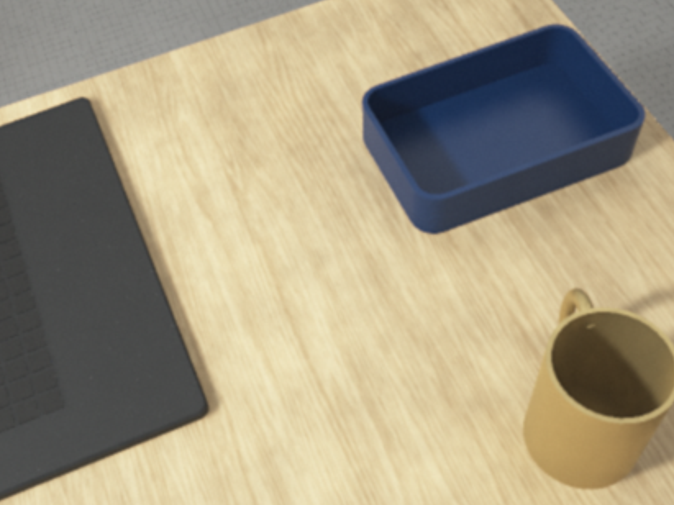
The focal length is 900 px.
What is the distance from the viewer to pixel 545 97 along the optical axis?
0.823m

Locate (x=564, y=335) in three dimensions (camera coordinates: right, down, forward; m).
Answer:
(0.143, 0.052, 0.590)

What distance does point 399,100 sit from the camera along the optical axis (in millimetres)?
803

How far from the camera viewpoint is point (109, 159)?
2.605 ft

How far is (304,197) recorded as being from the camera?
2.546 feet

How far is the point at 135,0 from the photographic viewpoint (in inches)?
86.82

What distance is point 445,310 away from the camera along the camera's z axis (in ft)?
2.326

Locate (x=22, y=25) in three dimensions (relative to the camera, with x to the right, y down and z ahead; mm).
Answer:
(-782, -566, 2177)

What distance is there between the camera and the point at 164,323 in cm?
69.7

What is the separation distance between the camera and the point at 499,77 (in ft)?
2.740

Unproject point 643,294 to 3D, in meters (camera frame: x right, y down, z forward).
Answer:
(0.230, 0.031, 0.711)

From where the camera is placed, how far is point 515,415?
25.95 inches
